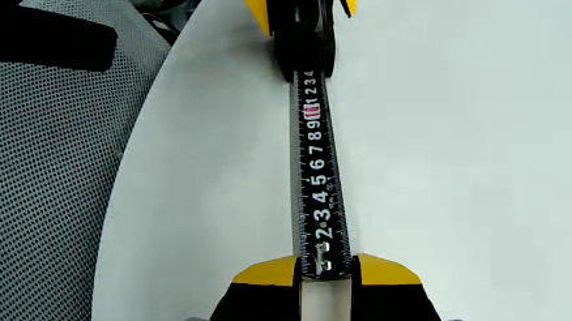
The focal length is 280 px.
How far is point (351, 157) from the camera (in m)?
0.170
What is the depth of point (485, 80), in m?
0.209
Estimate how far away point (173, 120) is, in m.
0.198
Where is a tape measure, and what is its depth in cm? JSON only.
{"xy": [321, 222], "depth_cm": 12.9}
